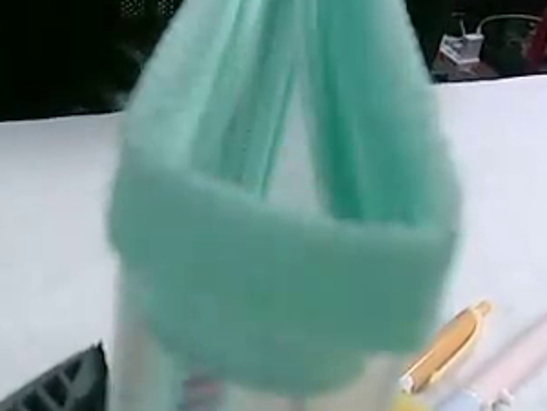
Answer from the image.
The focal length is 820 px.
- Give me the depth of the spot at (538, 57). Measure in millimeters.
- Roughly 2014mm.
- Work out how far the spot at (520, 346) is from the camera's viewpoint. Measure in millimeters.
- 361mm or so.
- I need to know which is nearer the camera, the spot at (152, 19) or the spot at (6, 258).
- It's the spot at (6, 258).
